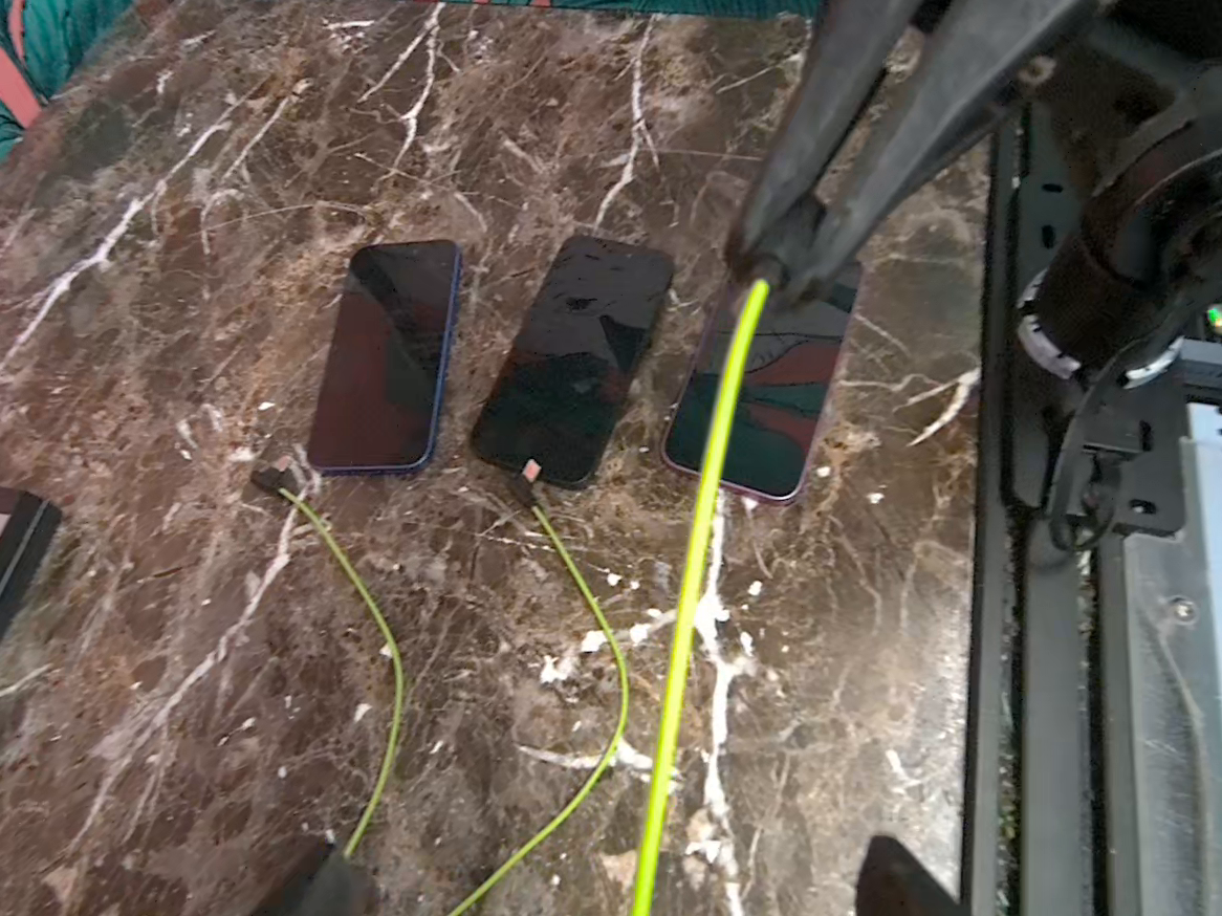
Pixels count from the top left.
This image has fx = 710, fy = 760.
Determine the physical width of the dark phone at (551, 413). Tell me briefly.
Maybe 7.1 cm.
